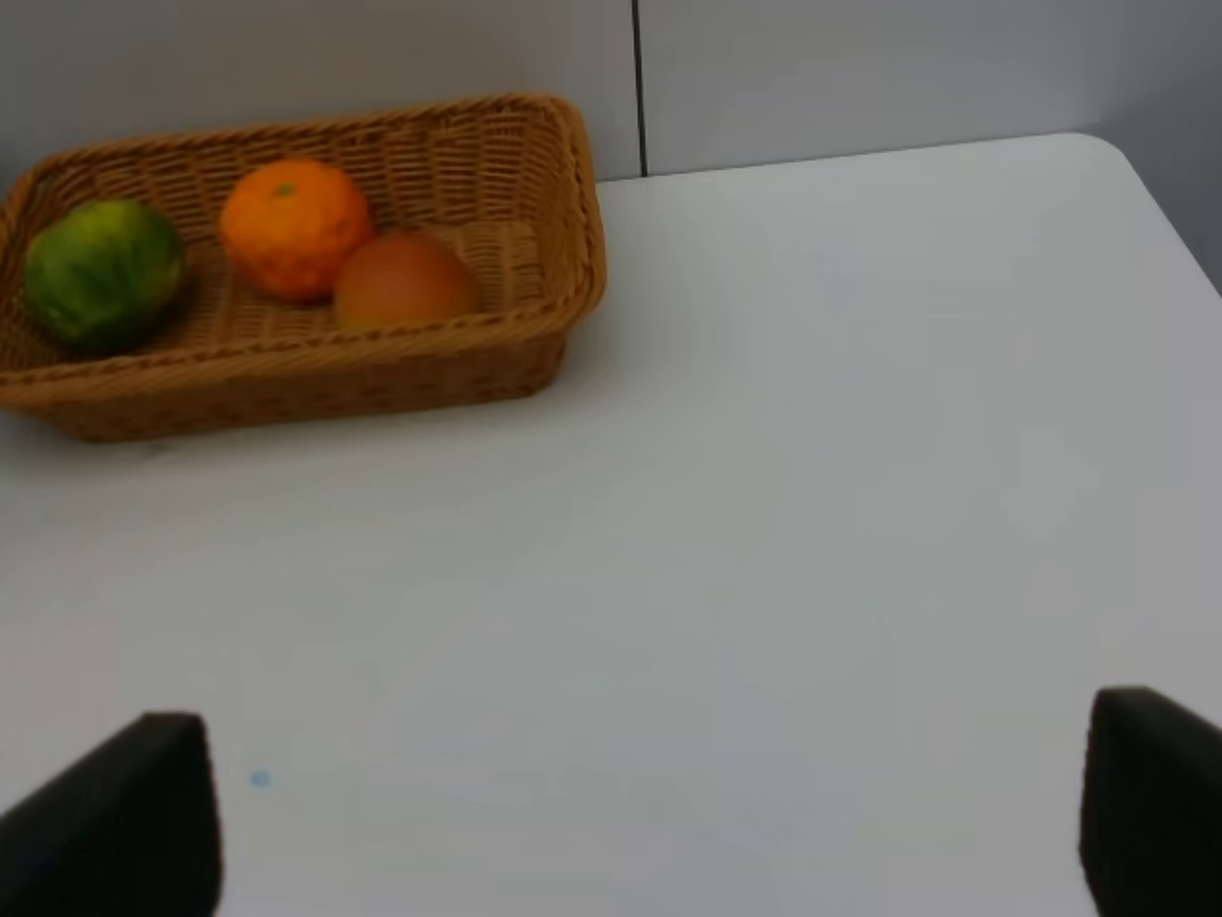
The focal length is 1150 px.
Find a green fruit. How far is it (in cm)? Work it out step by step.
Pixel: (104, 272)
Edges: (38, 323), (175, 229)
Span in pixels = sqrt((175 - 38)**2 + (323 - 229)**2) = 166 px
Actual span ~ 7.7 cm
Distance = focal length * actual span / span in pixels = 1150 * 7.7 / 166 = 53.3 cm
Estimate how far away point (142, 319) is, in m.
0.550
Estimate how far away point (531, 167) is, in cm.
61.5
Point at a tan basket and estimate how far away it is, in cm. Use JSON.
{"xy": [573, 209], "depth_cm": 54.9}
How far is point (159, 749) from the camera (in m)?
0.107
